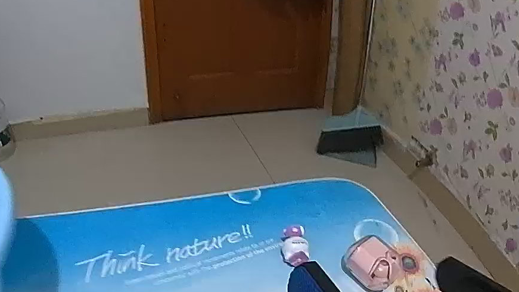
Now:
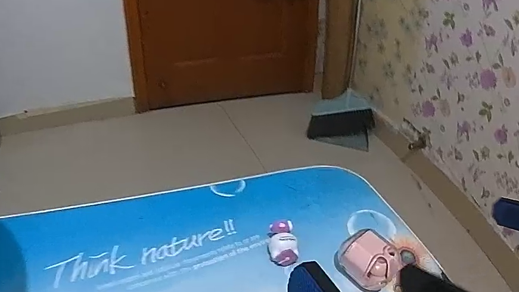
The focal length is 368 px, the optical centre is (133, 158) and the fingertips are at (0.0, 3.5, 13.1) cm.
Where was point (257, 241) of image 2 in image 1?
[272, 244]
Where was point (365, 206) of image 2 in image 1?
[371, 216]
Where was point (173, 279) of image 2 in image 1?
[195, 276]
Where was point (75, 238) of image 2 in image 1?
[103, 237]
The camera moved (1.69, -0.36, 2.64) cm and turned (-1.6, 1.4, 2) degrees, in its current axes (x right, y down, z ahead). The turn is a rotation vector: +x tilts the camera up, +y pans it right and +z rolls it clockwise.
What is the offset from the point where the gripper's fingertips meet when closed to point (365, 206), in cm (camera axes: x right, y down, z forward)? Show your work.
Match in image 1: (371, 216)
Lens distortion: too large to triangulate
Depth by eye ≈ 29.1 cm
Right of the camera ≈ 21.6 cm
Down from the camera ≈ 4.5 cm
Offset = (right, down, depth) − fingertips = (21.6, 4.5, 29.1) − (0.0, 3.5, 13.1) = (21.6, 1.0, 16.0) cm
Between the fingers? no
